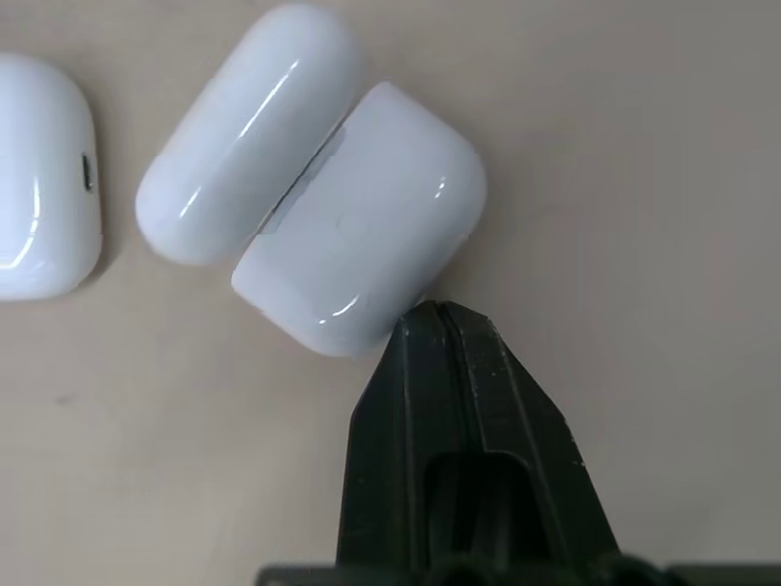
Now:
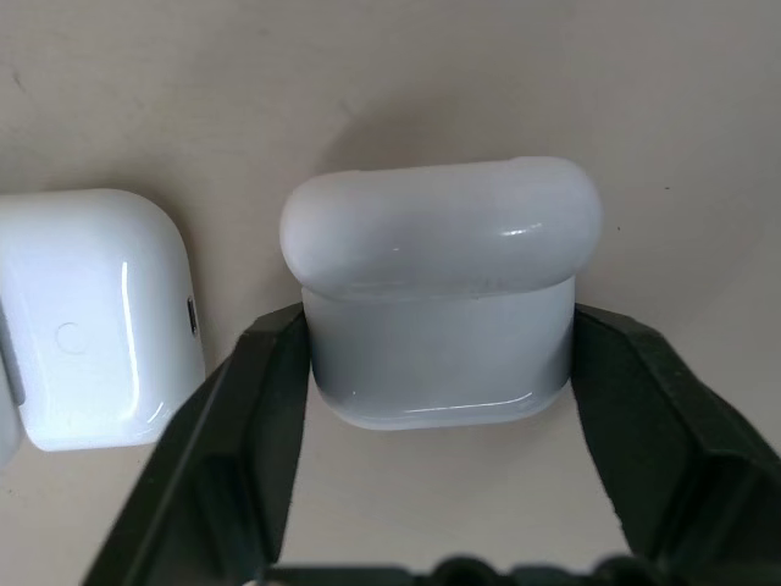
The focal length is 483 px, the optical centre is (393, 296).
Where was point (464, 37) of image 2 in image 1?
out of view
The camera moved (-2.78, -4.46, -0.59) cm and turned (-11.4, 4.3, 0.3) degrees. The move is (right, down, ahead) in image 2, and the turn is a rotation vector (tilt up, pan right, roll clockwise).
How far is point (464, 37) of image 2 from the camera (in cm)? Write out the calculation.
Match in image 1: out of view, so can't triangulate
Depth: about 9.0 cm
